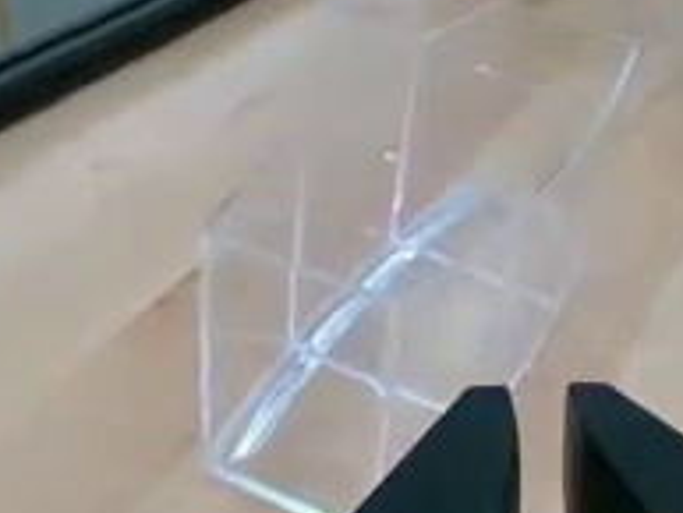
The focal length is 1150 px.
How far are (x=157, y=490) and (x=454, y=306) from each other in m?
0.124

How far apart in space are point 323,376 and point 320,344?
0.051 feet

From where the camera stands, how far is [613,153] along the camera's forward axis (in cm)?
47.9

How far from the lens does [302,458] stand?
319mm

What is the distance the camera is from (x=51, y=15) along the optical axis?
2.604 meters

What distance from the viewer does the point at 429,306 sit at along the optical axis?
14.99 inches

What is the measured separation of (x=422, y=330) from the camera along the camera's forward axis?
370 mm

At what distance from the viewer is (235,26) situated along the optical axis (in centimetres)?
55.3

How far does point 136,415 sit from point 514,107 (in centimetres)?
25.0

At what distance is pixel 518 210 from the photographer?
1.427 feet

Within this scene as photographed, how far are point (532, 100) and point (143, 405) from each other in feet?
0.848

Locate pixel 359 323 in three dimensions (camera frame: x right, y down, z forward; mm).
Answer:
(6, 21, 371)

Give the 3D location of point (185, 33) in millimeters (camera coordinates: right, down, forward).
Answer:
(-72, -104, 540)

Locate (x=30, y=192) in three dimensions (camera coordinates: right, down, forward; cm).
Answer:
(-11.0, -2.3, 41.8)

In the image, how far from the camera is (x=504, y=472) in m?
0.085

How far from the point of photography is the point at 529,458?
0.325 meters

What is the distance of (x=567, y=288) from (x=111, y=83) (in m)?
0.218
